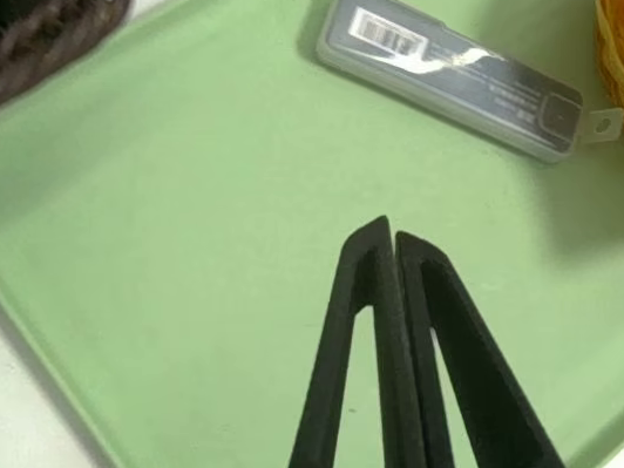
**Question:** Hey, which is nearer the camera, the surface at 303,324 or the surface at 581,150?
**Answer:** The nearer one is the surface at 303,324.

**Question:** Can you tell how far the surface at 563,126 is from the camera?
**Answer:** Approximately 13.6 inches.

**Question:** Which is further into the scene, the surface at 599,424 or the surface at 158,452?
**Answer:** The surface at 599,424, it's more distant.

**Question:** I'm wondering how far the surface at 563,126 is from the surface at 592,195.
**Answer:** I get 1.5 inches.

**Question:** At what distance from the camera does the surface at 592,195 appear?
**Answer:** Somewhere near 14.1 inches.

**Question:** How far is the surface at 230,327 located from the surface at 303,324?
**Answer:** I'd say 1.2 inches.

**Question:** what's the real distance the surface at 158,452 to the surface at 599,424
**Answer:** Roughly 7.8 inches in a straight line.

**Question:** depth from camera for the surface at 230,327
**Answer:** Depth: 12.1 inches.

